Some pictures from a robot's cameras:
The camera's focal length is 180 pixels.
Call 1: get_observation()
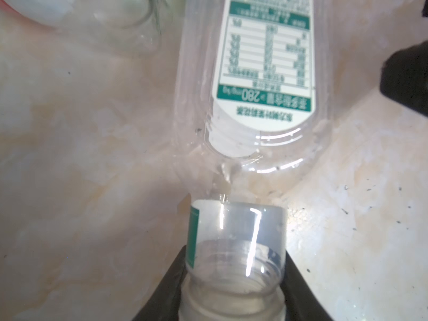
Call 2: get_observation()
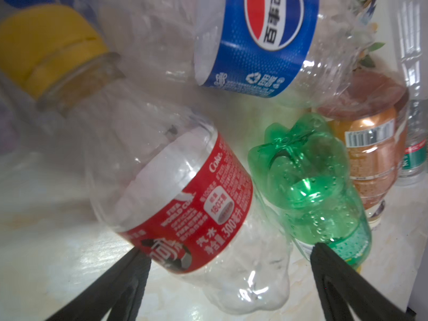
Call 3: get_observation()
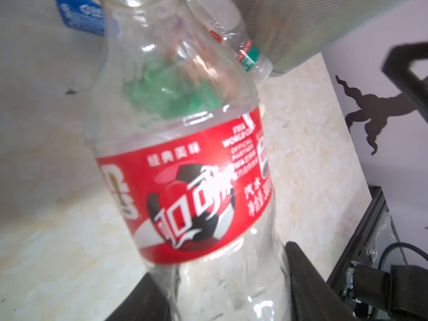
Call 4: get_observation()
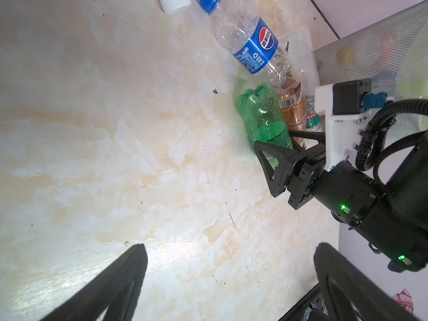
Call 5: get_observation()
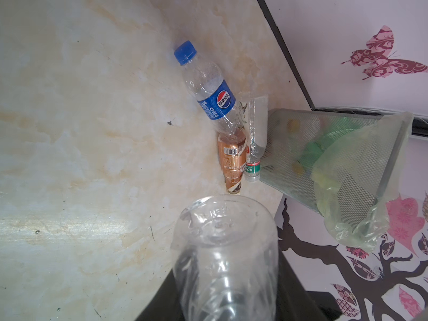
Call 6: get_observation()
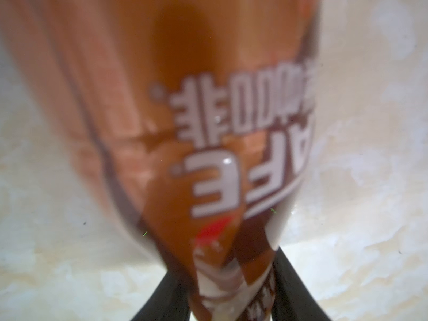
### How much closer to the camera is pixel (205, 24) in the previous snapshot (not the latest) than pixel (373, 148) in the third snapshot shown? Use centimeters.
21.1 cm

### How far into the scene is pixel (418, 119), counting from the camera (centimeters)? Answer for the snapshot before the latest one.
52.0 cm

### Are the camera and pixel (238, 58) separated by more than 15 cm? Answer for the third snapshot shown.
yes

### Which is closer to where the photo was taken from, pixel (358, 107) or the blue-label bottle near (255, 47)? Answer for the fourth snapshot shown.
pixel (358, 107)

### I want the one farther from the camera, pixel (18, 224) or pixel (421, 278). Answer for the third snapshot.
pixel (421, 278)

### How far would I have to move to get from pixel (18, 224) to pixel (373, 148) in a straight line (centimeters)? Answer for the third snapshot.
73.9 cm

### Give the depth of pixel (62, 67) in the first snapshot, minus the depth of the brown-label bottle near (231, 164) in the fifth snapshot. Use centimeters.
-24.2 cm

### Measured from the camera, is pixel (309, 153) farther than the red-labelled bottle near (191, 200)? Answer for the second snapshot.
yes

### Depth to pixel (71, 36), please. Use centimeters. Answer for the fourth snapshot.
16.6 cm

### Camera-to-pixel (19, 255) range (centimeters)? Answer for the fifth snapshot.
23.6 cm

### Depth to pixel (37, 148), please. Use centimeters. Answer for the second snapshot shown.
9.6 cm

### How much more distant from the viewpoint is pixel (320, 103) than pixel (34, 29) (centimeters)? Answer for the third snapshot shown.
24.3 cm

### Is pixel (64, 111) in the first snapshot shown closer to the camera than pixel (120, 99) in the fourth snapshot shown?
yes

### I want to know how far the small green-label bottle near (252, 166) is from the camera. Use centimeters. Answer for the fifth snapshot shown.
42.6 cm

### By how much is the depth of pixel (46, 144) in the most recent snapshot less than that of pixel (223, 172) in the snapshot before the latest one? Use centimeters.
31.1 cm

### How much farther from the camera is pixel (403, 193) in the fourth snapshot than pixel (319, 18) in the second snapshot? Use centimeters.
6.0 cm

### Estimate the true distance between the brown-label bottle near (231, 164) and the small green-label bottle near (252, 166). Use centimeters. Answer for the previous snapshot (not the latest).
8.5 cm

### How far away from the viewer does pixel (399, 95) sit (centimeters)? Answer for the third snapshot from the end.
25.1 cm

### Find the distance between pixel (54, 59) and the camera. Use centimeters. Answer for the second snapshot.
6.0 cm

